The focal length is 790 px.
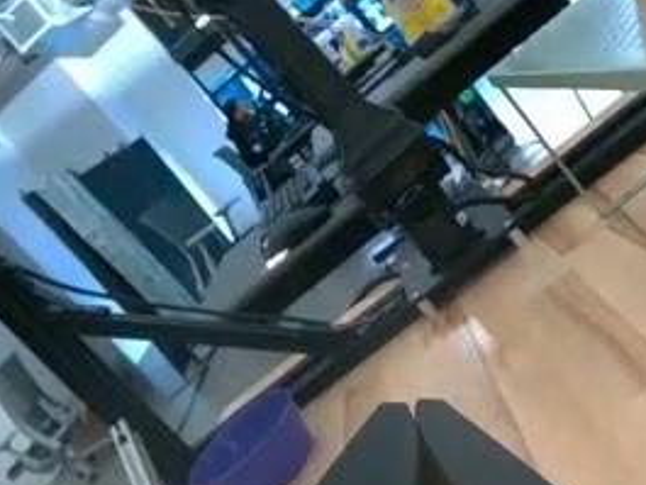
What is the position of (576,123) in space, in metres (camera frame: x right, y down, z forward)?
(0.264, -0.123, 0.830)

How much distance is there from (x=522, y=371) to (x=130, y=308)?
420mm

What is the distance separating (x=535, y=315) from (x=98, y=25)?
4.210m

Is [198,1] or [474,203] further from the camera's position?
[474,203]

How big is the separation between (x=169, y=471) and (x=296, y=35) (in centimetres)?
44.6

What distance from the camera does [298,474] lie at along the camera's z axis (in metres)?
0.663

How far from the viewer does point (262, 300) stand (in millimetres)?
1098

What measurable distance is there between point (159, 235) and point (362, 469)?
457.5 cm

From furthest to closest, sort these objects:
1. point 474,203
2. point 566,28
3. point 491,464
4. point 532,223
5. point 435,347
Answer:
point 474,203, point 532,223, point 435,347, point 566,28, point 491,464

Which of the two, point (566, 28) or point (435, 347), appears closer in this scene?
point (566, 28)

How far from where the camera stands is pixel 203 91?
4.610 metres

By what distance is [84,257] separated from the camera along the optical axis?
440.1 centimetres

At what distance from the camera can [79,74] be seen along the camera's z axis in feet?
14.481

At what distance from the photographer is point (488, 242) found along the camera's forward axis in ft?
2.415

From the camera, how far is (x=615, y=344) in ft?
1.591

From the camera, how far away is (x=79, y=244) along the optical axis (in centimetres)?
439.7

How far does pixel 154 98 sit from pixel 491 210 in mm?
3989

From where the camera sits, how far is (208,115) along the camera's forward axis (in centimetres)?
462.5

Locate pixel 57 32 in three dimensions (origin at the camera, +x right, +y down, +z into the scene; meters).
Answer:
(-1.403, -1.101, 4.316)

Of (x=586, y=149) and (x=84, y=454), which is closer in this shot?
(x=586, y=149)

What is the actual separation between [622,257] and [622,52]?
0.217 m

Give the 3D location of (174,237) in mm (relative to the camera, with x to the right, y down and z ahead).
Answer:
(-849, -20, 4590)

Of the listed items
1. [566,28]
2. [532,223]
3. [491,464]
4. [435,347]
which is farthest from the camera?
[532,223]
